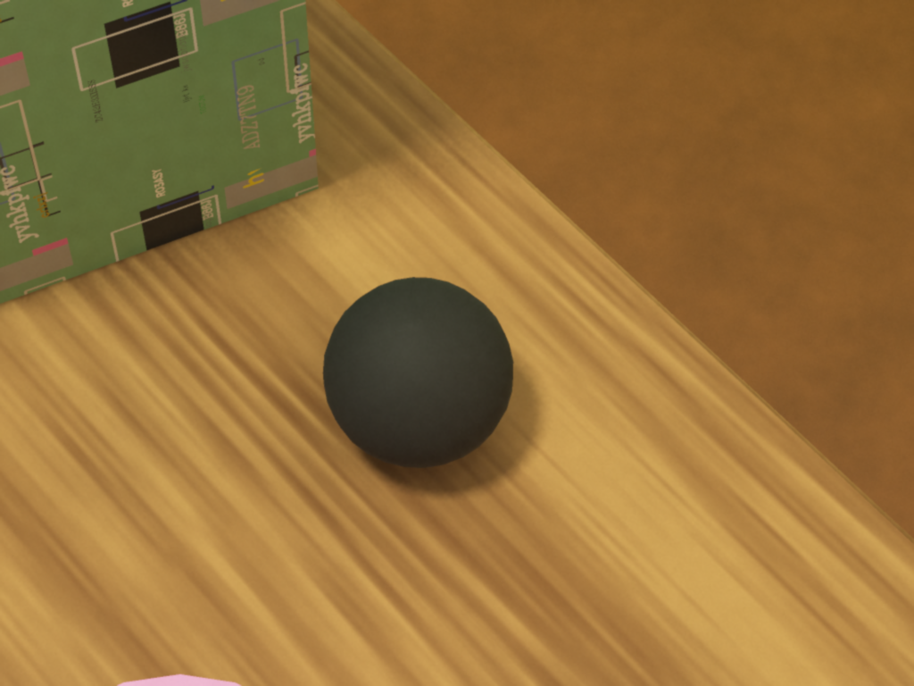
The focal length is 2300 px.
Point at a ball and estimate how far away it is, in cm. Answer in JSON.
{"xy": [418, 372], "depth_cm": 50.7}
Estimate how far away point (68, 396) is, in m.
0.550
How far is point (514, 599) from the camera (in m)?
0.524
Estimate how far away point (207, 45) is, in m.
0.516
